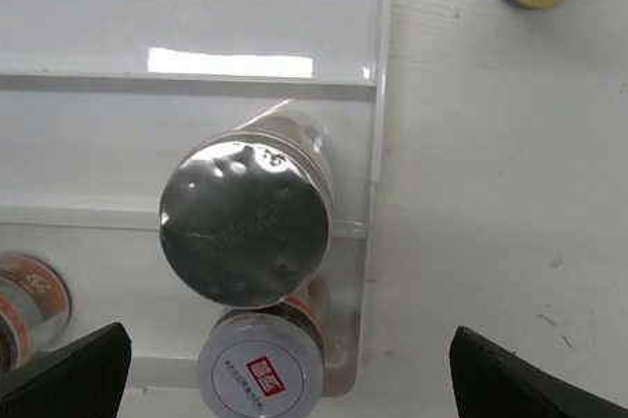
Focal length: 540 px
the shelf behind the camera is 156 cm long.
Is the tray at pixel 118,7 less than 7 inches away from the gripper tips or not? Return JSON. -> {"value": false}
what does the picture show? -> a robot gripper's view looking down at a few jars or cans in a white tray on a pale surface.
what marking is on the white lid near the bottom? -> a red square with white characters, plus small dark text
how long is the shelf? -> the shelf is 156 cm long.
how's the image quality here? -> it's a bit soft and grainy, with some bright glare on the shiny surfaces.
